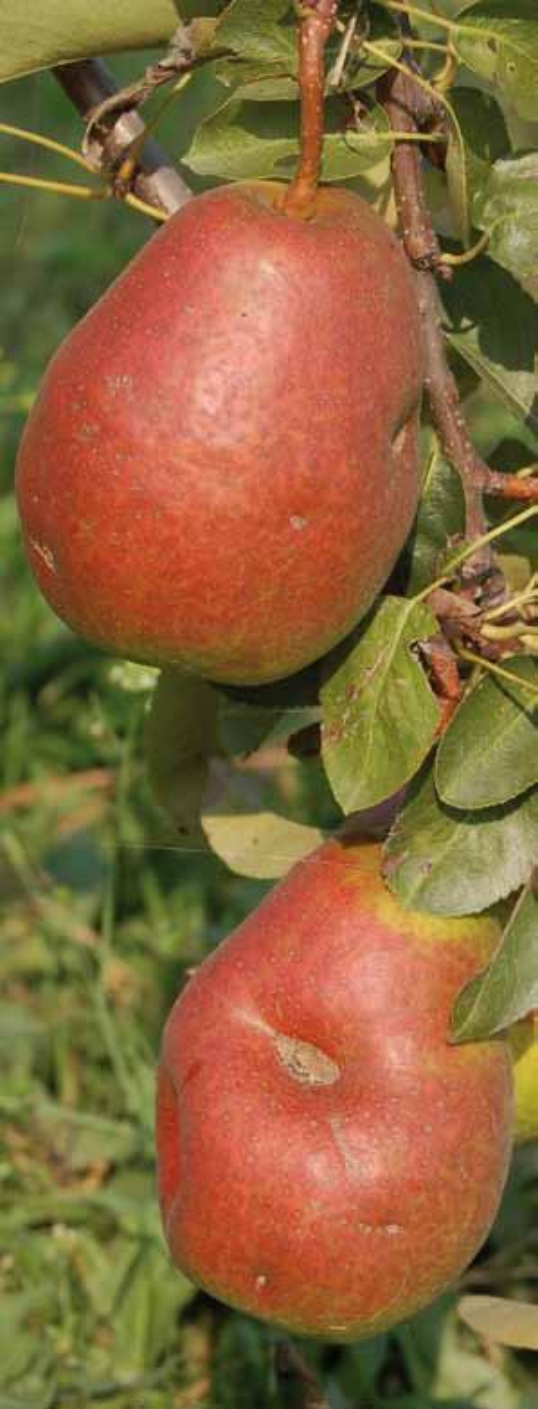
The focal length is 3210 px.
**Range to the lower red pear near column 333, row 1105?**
60.7 centimeters

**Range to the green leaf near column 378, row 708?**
60.1 centimeters

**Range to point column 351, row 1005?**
60.9 centimeters

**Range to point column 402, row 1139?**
60.1 centimeters

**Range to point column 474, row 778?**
59.5 centimeters

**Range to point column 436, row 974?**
61.1 centimeters

